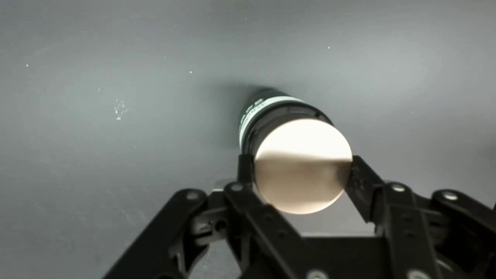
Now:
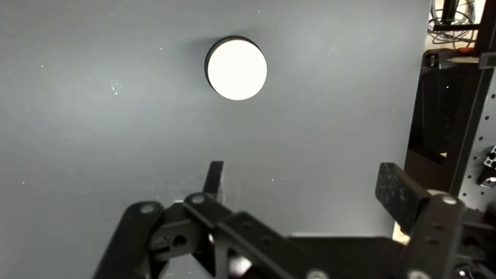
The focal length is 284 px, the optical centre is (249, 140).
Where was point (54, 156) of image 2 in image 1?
[21, 180]
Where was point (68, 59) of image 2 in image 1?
[66, 60]
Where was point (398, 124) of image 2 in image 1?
hidden
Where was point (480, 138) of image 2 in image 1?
out of view
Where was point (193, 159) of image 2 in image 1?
hidden
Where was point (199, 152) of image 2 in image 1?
hidden
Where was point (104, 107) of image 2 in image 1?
[100, 130]
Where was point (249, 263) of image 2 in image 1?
on the gripper
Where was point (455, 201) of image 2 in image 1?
on the gripper
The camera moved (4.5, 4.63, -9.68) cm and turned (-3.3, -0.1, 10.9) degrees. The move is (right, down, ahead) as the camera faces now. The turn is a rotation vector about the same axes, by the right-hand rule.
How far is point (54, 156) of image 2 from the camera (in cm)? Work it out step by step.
In image 1: (21, 180)
Lens distortion: small
Corrected for the turn = (21, 180) rotated by (3.3, 0.1, -10.9) degrees = (34, 205)
Disparity in y = 205 - 156 = 49 px
Pixels from centre = 205 - 140 = 65 px
Depth = (focal length × move down - pixels from centre × move ahead) / disparity = (284 × 4.63 - 65 × (-9.68)) / 49 = (1314.92 - (-629.2)) / 49 = 1944.12 / 49 = 39.7 cm
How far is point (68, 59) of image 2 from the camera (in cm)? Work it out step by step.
In image 1: (66, 60)
Lens distortion: small
Corrected for the turn = (66, 60) rotated by (3.3, 0.1, -10.9) degrees = (51, 79)
Disparity in y = 79 - 59 = 20 px
Pixels from centre = 79 - 140 = -61 px
Depth = (focal length × move down - pixels from centre × move ahead) / disparity = (284 × 4.63 - (-61) × (-9.68)) / 20 = (1314.92 - 590.48) / 20 = 724.44 / 20 = 36.2 cm
